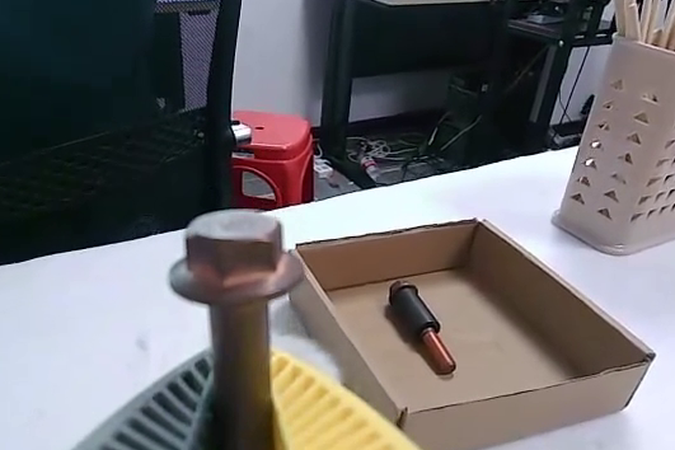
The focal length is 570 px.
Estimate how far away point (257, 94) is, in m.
2.34
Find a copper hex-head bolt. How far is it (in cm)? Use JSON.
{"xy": [237, 267], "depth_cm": 9.1}
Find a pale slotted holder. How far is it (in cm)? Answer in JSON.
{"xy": [620, 206], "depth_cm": 45.1}
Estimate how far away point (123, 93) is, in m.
0.75
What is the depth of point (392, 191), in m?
0.57
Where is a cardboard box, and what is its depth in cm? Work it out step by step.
Location: (547, 362)
Endpoints: (336, 241), (567, 424)
Apparent size = √((567 − 336)² + (424 − 241)²) = 295 px
Actual size ≈ 17.5 cm
Depth = focal length × actual size / apparent size = 570 × 17.5 / 295 = 33.8 cm
